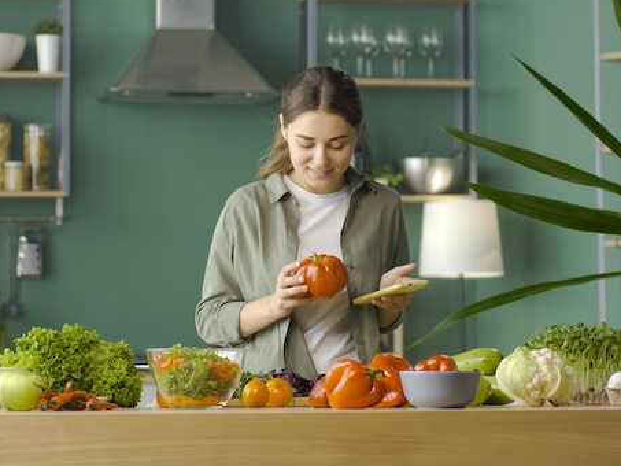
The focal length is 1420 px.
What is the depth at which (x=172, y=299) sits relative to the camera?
6224 mm

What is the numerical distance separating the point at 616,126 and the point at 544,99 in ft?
1.52

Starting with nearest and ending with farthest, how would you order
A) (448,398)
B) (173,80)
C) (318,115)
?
(448,398) → (318,115) → (173,80)

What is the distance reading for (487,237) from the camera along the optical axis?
19.2 feet

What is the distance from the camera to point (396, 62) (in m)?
6.28

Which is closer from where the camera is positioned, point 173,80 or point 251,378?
point 251,378

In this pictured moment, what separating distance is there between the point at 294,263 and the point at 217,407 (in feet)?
2.03

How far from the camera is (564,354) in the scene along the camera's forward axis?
2246mm

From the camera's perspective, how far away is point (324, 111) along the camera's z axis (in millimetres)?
2948

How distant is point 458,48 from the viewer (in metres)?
6.45

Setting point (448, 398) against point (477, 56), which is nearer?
point (448, 398)

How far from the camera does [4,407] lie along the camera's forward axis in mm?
2123

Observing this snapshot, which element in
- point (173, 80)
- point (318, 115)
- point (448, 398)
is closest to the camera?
point (448, 398)

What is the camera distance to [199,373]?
7.11 ft

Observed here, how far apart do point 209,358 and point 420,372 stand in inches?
13.1

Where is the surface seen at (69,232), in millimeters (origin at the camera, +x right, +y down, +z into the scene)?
(-1042, -3, 6133)

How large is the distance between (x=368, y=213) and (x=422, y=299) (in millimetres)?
3245

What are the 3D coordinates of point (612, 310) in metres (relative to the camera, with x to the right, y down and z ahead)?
(1.22, 0.31, 5.75)

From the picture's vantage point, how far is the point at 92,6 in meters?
6.16

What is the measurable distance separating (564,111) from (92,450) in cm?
442

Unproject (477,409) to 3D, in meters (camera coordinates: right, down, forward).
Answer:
(0.25, 0.26, 2.10)

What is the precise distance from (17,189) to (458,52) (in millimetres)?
2073

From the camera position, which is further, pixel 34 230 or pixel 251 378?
pixel 34 230
